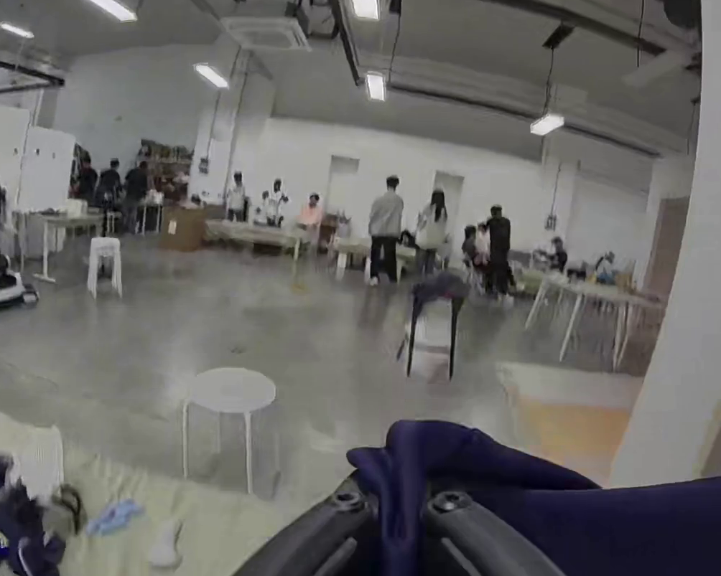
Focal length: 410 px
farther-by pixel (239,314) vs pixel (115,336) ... 3 feet.
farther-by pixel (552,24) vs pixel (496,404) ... 12 feet.
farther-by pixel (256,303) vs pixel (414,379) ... 5 feet.
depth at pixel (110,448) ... 5 feet.
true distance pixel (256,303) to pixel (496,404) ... 9 feet.
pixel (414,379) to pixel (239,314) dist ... 6 feet.
